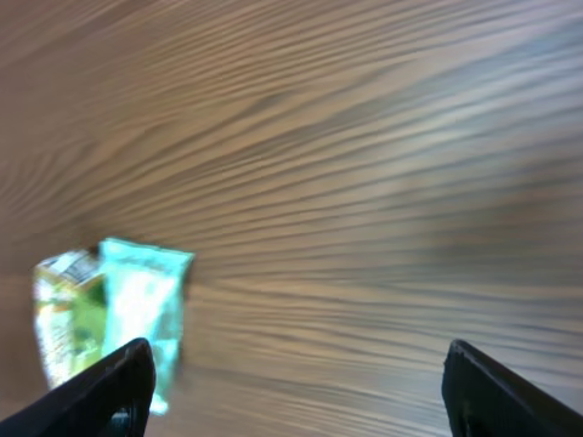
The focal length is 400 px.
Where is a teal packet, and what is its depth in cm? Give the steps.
Pixel: (142, 268)
Opposite edges: (107, 322), (181, 332)
Span in the image = √((181 − 107)² + (332 − 322)²) = 75 px
Physical span ≈ 6.2 cm
Depth = focal length × physical span / span in the image = 400 × 6.2 / 75 = 33.1 cm
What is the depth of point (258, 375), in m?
0.291
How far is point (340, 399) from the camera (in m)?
0.260
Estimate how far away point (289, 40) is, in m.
0.235
